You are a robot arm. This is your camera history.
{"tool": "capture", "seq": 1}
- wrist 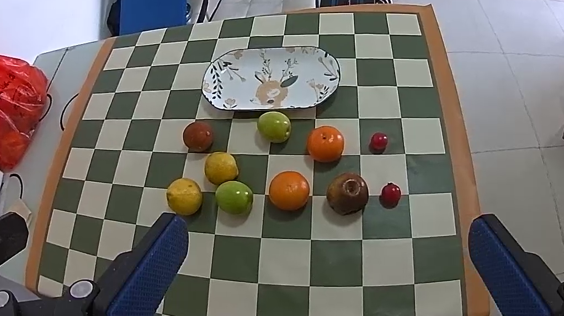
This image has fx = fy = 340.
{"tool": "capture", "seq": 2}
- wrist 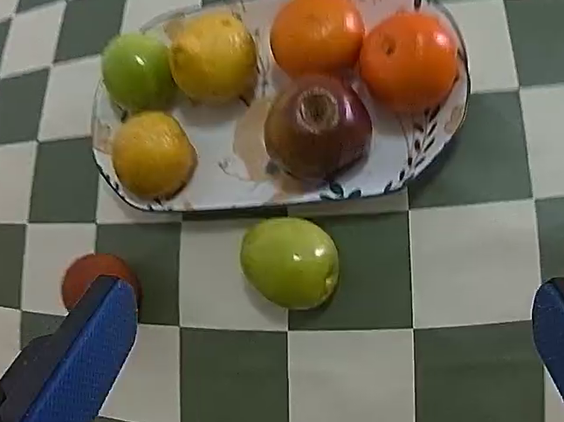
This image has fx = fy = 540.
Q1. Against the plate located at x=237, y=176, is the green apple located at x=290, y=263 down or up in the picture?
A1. Down.

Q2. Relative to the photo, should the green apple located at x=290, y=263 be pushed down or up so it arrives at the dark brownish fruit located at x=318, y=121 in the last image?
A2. Up.

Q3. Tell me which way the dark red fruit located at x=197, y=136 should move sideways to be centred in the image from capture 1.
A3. Right.

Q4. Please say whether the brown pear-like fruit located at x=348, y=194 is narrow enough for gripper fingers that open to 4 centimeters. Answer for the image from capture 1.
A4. No.

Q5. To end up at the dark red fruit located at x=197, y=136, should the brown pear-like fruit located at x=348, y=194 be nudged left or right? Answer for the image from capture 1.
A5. Left.

